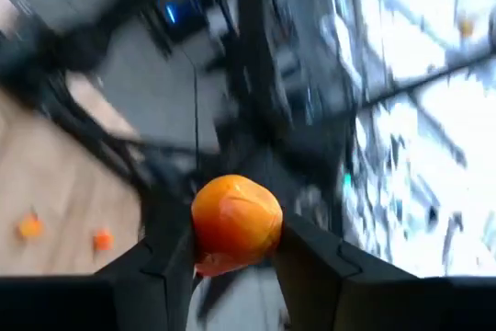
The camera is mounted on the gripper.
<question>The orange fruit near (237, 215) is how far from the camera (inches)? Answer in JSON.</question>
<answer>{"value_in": 3.5}</answer>
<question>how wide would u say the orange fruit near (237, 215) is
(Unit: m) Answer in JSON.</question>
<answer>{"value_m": 0.027}</answer>
